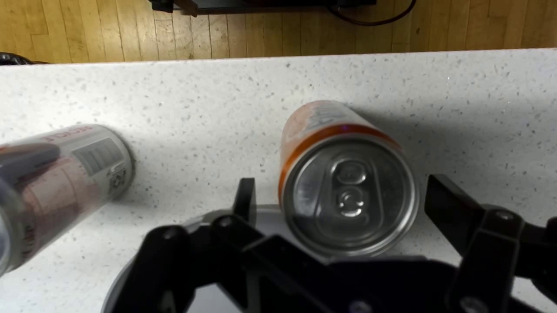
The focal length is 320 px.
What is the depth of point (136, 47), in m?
1.05
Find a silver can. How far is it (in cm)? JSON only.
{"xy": [66, 166], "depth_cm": 17.0}
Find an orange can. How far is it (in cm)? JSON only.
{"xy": [349, 191], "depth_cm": 12.7}
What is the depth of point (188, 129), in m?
0.23
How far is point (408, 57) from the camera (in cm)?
21.1
